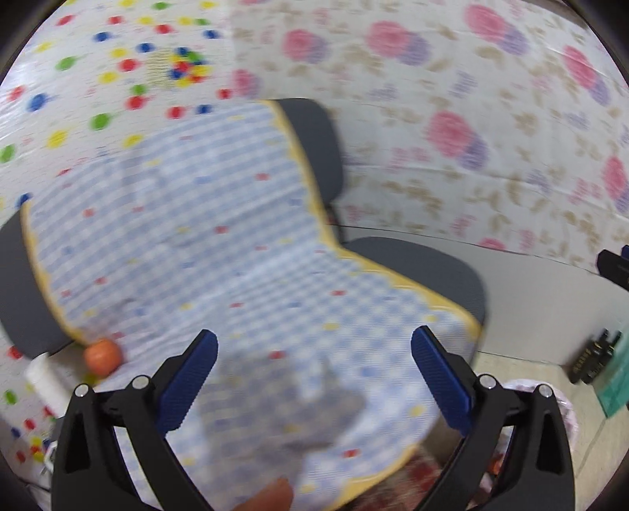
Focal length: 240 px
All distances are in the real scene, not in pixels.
direct distance point (151,307)–point (325,276): 329 mm.
depth to point (260,118): 422 mm.
d(point (310,470), point (473,179)): 616 mm.
point (310,470) compared to point (110,304), nearer: Point (310,470).
point (141,230) distance to camera: 331 mm.
